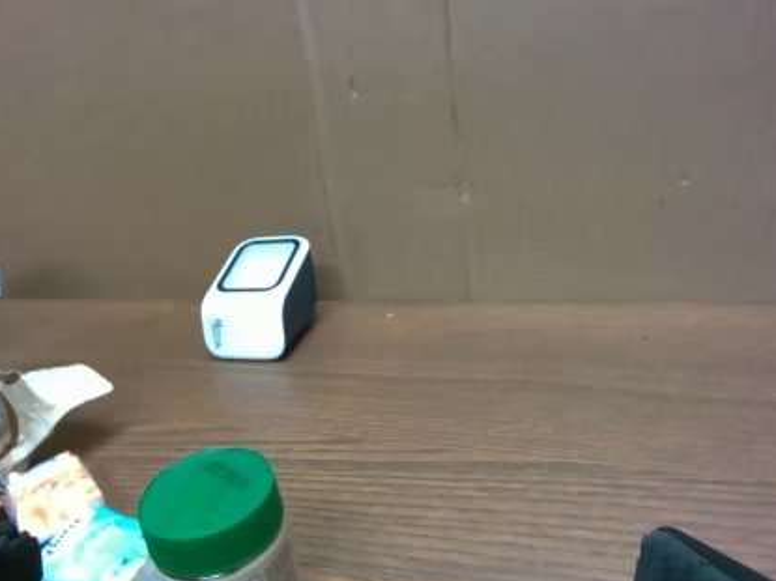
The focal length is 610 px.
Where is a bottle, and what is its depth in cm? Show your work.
Position in the image: (210, 507)
Endpoints: (159, 577), (289, 534)
Size in the image = sqrt((289 - 159)^2 + (577 - 534)^2) = 137 px
Actual size: about 6.0 cm
Depth = focal length * actual size / size in the image = 610 * 6.0 / 137 = 26.7 cm
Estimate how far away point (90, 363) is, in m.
0.654
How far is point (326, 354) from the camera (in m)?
0.585
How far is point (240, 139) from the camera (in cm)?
67.2
